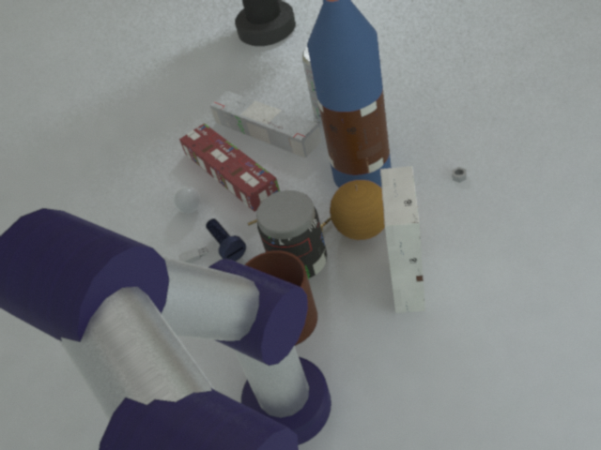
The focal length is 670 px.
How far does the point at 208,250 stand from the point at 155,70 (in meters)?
0.490

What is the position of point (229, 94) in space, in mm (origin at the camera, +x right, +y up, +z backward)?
(-119, 220, -1123)

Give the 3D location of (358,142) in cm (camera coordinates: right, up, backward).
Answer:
(7.7, 11.0, -89.7)

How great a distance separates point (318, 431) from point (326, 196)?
0.364 m

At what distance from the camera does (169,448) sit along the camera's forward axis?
1.119 ft

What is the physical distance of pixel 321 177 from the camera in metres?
1.009

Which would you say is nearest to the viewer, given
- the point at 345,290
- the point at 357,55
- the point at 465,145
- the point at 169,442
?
the point at 169,442

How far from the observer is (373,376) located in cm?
77.8

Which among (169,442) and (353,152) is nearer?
(169,442)

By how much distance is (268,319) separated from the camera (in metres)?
0.573

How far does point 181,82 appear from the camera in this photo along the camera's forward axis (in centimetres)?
124.0

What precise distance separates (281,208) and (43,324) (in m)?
0.464

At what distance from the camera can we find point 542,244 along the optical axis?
0.858 metres

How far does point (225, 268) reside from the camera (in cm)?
61.7

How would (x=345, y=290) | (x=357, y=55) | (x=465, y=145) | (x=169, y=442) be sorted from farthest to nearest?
(x=465, y=145) → (x=345, y=290) → (x=357, y=55) → (x=169, y=442)

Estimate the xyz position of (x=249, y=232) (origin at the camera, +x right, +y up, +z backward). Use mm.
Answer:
(-74, -10, -962)

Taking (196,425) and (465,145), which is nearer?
(196,425)

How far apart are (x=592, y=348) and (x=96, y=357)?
584mm

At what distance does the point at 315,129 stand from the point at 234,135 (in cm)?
15.3

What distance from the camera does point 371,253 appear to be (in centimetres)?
89.7

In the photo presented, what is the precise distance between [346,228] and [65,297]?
1.748ft

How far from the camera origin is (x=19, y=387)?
855mm

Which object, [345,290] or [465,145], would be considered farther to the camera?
[465,145]
